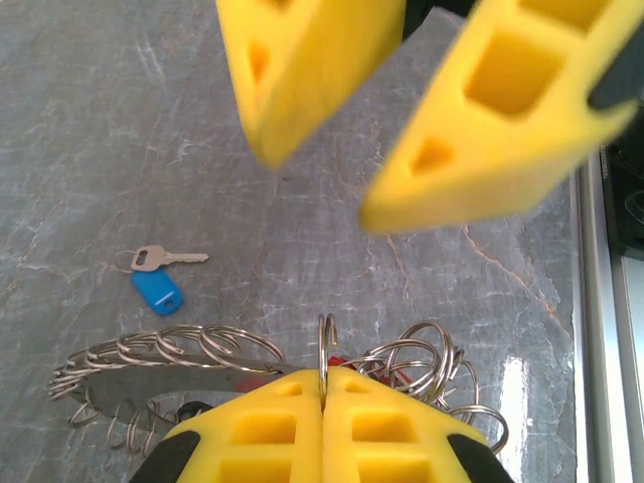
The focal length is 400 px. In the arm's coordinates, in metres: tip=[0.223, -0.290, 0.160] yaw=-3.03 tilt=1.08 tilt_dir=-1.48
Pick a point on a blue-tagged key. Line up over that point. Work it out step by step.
Blue-tagged key: pixel (156, 291)
Going straight down, the gripper lands at: (316, 468)
Offset right in the picture ≈ -0.109 m
Offset up in the picture ≈ 0.104 m
Picture right, in the arm's axes = (cos(yaw), sin(yaw)) = (cos(-3.03), sin(-3.03)) = (-0.994, -0.111)
Picture up, in the arm's axes = (-sin(yaw), cos(yaw)) = (0.111, -0.994)
Move = offset right · picture right + offset up · picture up = -0.109 · (-0.994, -0.111) + 0.104 · (0.111, -0.994) = (0.120, -0.091) m
Target = tip + move = (0.223, -0.290) + (0.120, -0.091) = (0.343, -0.381) m
Length of the move = √(0.120² + (-0.091)²) = 0.151 m
Lined up before the move (within 0.02 m)? 0.151 ≥ 0.02, so no
